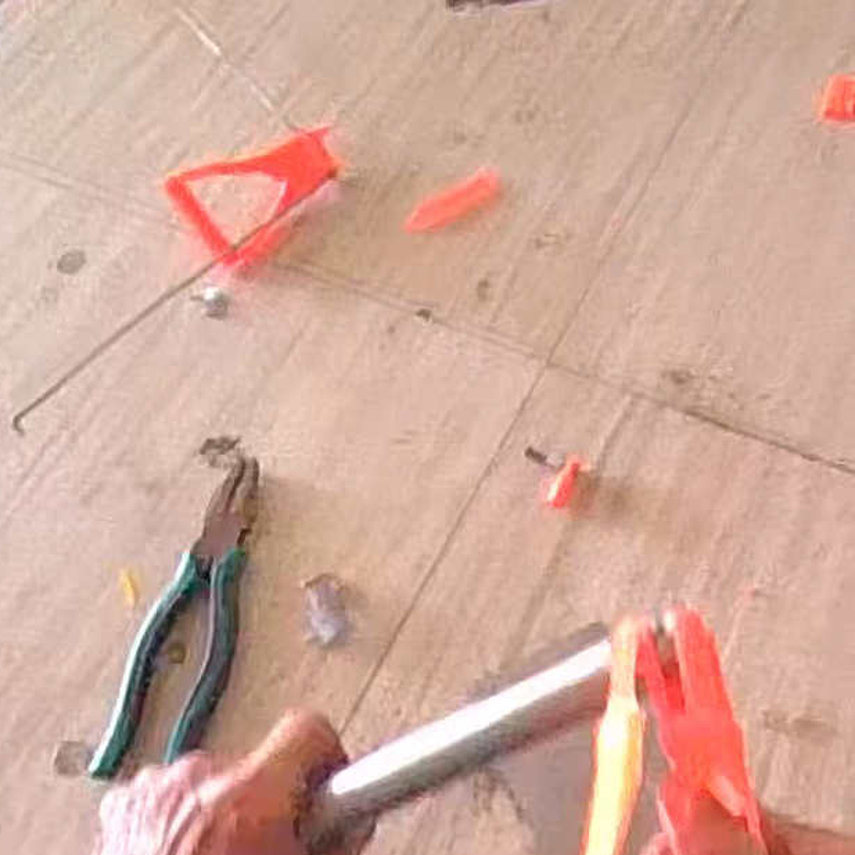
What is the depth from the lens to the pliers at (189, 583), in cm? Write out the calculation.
Opposite edges: (228, 471), (118, 773)
Real size across the view ≈ 18.4 cm
Apparent size = √((228 − 118)² + (773 − 471)²) = 321 px
Focal length ≈ 1080 px
Depth = focal length × real size / apparent size = 1080 × 18.4 / 321 = 61.9 cm
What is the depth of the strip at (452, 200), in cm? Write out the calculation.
Opposite edges: (405, 228), (500, 180)
Real size across the view ≈ 7.7 cm
Apparent size = √((500 − 405)² + (228 − 180)²) = 106 px
Depth = focal length × real size / apparent size = 1080 × 7.7 / 106 = 78.5 cm
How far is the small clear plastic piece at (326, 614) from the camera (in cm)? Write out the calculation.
Opposite edges: (323, 572), (332, 646)
Real size across the view ≈ 4.2 cm
Apparent size = √((332 − 323)² + (646 − 572)²) = 75 px
Depth = focal length × real size / apparent size = 1080 × 4.2 / 75 = 60.5 cm
